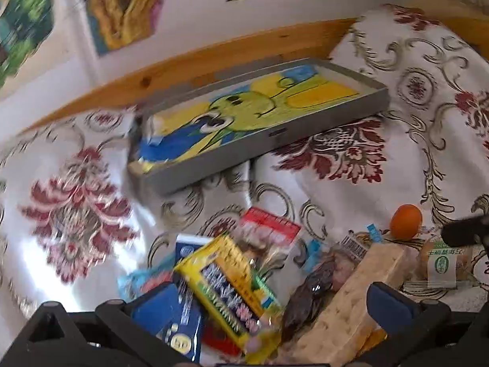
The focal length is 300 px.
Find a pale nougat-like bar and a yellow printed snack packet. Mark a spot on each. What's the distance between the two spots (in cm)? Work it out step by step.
Pale nougat-like bar: at (342, 328), depth ≈ 19.1 cm
Yellow printed snack packet: at (218, 273), depth ≈ 24.1 cm
Difference across the image ≈ 9.9 cm
Depth difference = 24.1 − 19.1 = 5.0 cm
Total distance = √(difference across the image² + depth difference²) = √(9.9² + 5.0²) = 11.1 cm
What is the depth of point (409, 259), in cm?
23.5
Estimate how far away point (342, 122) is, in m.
0.382
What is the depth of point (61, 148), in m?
0.341
